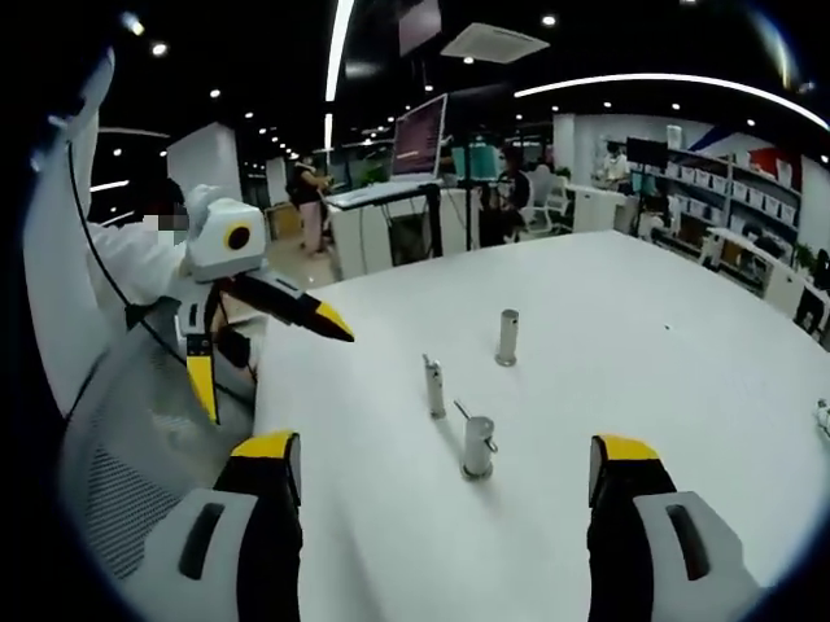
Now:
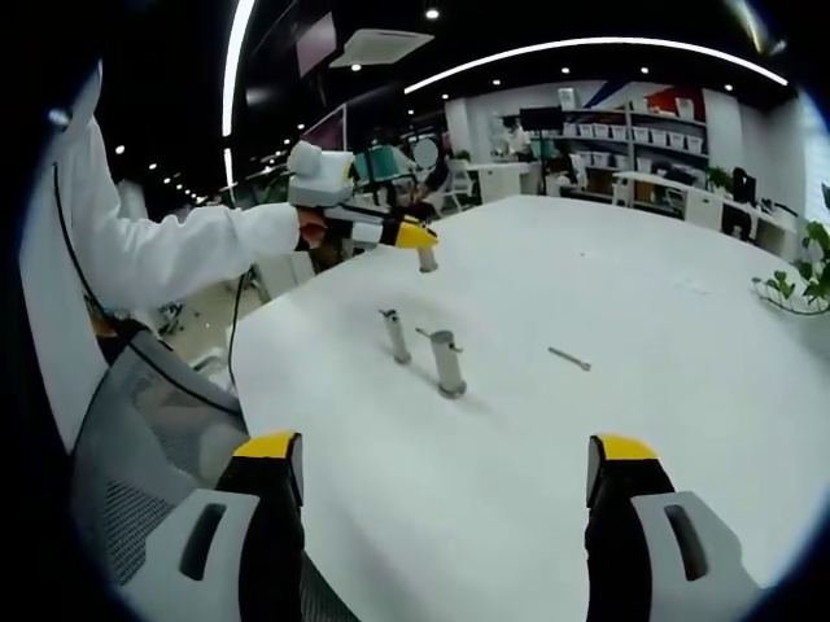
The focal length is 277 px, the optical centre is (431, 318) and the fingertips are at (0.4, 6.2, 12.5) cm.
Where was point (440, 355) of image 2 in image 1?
[471, 441]
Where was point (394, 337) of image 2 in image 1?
[432, 391]
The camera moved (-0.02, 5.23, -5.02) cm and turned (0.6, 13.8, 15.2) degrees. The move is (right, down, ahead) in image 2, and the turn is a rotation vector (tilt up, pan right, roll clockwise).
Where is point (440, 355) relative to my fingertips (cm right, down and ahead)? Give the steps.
Match in image 1: (471, 441)
Lens distortion: too large to triangulate
Depth ≈ 22.9 cm
Right of the camera = (x - centre x) · depth / focal length = (440 - 431) · 22.9 / 277 = 0.7 cm
Down from the camera = (y - centre y) · depth / focal length = (355 - 318) · 22.9 / 277 = 3.1 cm
Offset = (right, down, depth) - fingertips = (0.7, 3.1, 22.9) - (0.4, 6.2, 12.5) = (0.3, -3.1, 10.4) cm
Would the fingertips close on that exact spot? no
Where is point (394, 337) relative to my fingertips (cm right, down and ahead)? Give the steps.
Match in image 1: (432, 391)
Lens distortion: small
With the camera's turn undone = (432, 391) rotated by (-0.6, -13.8, -15.2) degrees = (385, 402)
Shift in y = 402 - 337 = 65 px
Pixels from centre = 402 - 318 = 84 px
Depth = (focal length · move down - pixels from centre · move ahead) / shift = (277 · 5.23 - 84 · (-5.02)) / 65 = (1448.71 - (-421.68)) / 65 = 1870.39 / 65 = 28.8 cm
Right of the camera = (x - centre x) · depth / focal length = (394 - 431) · 28.8 / 277 = -3.8 cm
Down from the camera = (y - centre y) · depth / focal length = (337 - 318) · 28.8 / 277 = 2.0 cm
Offset = (right, down, depth) - fingertips = (-3.8, 2.0, 28.8) - (0.4, 6.2, 12.5) = (-4.2, -4.2, 16.3) cm
Would the fingertips close on that exact spot? no
